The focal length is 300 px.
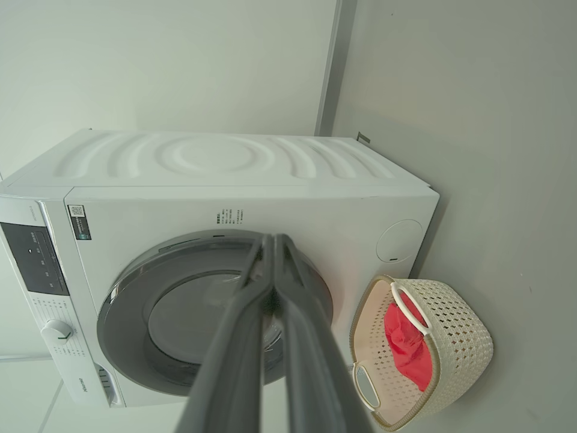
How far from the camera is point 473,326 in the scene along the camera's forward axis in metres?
0.420

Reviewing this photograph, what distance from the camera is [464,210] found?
1.630 ft

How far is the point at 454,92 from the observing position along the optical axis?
1.766 feet

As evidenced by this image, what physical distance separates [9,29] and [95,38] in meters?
0.202

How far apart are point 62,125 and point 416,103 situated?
2.968 feet

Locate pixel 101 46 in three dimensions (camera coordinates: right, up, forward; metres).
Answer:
(-0.480, 0.437, 0.740)

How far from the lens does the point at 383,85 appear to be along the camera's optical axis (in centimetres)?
75.5

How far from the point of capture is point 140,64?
77.8 cm

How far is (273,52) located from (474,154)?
598 mm

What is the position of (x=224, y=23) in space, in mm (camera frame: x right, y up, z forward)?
(-167, 498, 784)

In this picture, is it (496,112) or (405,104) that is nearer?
(496,112)

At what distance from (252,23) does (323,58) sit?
21.3 cm

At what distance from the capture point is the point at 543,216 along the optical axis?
14.80 inches

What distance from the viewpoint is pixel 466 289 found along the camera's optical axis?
473mm

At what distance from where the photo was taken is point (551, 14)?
38.2 centimetres

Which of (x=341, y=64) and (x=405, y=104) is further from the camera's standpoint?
(x=341, y=64)

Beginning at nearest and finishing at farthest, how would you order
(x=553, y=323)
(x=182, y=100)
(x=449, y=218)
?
(x=553, y=323)
(x=449, y=218)
(x=182, y=100)

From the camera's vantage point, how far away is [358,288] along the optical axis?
0.544 metres

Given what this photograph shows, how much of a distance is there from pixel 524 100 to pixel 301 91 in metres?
0.597

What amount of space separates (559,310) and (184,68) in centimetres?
90.7

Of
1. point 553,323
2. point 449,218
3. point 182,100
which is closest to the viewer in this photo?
point 553,323

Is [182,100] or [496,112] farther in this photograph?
[182,100]

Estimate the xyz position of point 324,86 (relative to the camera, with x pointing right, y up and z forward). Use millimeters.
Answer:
(104, 381, 910)
